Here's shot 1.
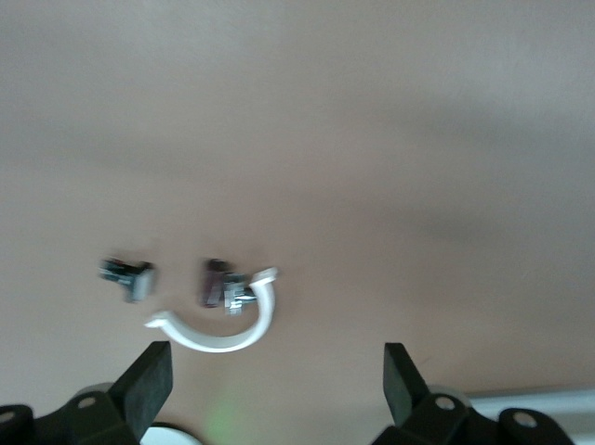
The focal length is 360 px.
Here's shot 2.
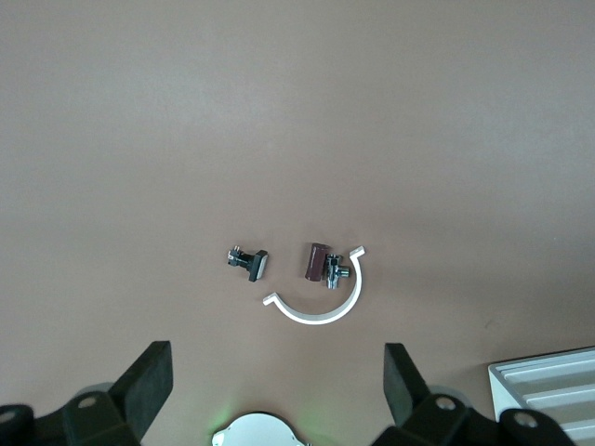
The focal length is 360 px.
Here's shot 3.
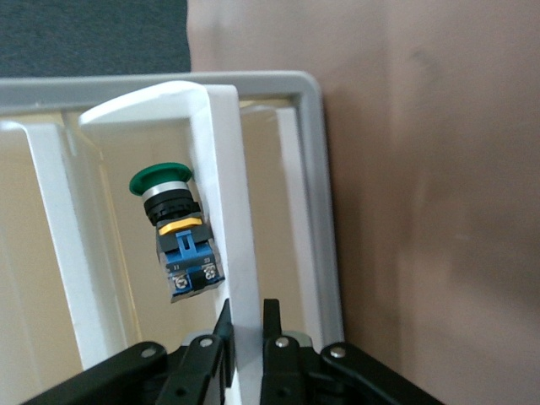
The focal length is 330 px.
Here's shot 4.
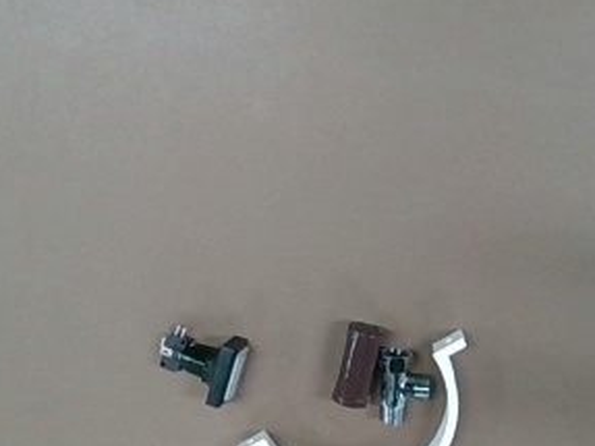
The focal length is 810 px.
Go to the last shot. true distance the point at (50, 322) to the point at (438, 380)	12.2 inches.
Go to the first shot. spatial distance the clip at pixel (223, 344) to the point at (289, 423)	8.1 inches.
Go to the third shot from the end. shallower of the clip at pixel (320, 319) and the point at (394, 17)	The point at (394, 17).
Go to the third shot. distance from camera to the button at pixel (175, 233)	5.9 inches.
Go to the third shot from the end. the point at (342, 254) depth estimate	24.7 inches.
